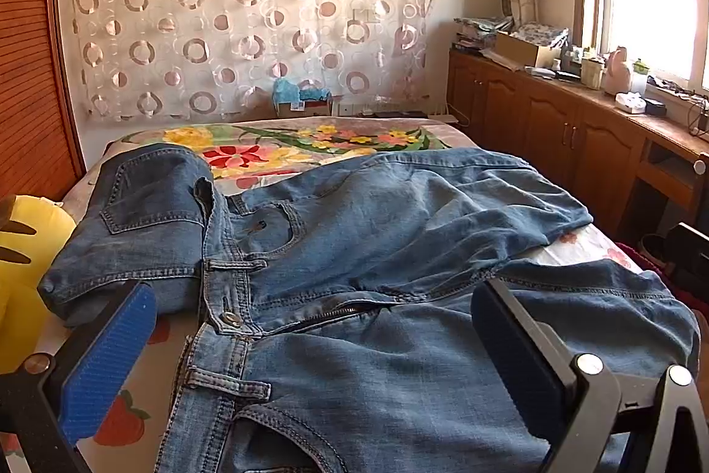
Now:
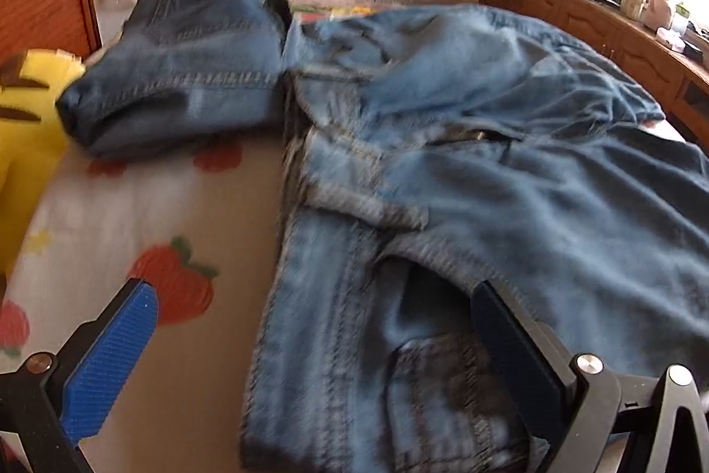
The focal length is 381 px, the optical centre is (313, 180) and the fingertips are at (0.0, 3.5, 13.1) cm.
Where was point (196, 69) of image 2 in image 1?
[133, 266]
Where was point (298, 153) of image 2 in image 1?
[189, 344]
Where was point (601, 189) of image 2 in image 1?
[463, 343]
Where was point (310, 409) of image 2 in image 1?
out of view
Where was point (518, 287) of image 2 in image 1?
[333, 441]
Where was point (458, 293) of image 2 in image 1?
[289, 442]
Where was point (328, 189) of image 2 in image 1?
[204, 373]
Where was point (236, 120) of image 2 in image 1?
[163, 305]
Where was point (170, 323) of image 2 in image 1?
[115, 445]
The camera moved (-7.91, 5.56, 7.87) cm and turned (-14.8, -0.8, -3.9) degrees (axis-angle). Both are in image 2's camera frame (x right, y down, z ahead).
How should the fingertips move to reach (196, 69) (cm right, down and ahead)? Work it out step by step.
Same point in image 1: (133, 266)
Lens distortion: too large to triangulate
Estimated depth ≈ 23.0 cm
Right of the camera ≈ -7.5 cm
Down from the camera ≈ -7.2 cm
From the fingertips = (right, down, depth) - fingertips = (-7.5, -7.2, 23.0) - (0.0, 3.5, 13.1) = (-7.5, -10.7, 9.9) cm
Between the fingers? no
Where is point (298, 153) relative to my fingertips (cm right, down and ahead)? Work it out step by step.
Same point in image 1: (189, 344)
Lens distortion: too large to triangulate
Estimated depth ≈ 17.4 cm
Right of the camera = (x - centre x) × depth / focal length = (298 - 313) × 17.4 / 381 = -0.7 cm
Down from the camera = (y - centre y) × depth / focal length = (153 - 180) × 17.4 / 381 = -1.2 cm
From the fingertips = (right, down, depth) - fingertips = (-0.7, -1.2, 17.4) - (0.0, 3.5, 13.1) = (-0.7, -4.7, 4.3) cm
Between the fingers? no
